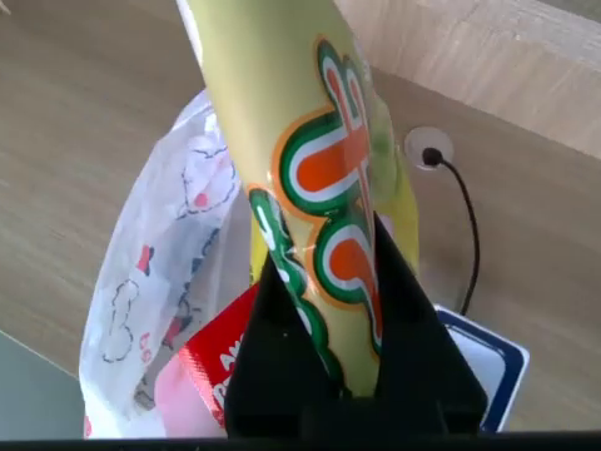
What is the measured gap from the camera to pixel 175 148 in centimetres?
35.9

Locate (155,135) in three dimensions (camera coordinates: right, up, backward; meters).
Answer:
(-0.161, 0.100, -0.454)

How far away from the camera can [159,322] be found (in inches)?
14.38

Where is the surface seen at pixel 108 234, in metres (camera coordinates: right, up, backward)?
(-0.197, -0.010, -0.415)

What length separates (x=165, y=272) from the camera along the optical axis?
373 mm

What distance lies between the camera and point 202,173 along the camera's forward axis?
1.220ft

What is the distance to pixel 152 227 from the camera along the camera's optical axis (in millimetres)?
352

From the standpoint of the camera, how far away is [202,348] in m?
0.127

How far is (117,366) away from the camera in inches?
12.88

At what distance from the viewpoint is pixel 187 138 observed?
1.174 feet

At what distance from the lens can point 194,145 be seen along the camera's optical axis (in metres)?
0.363
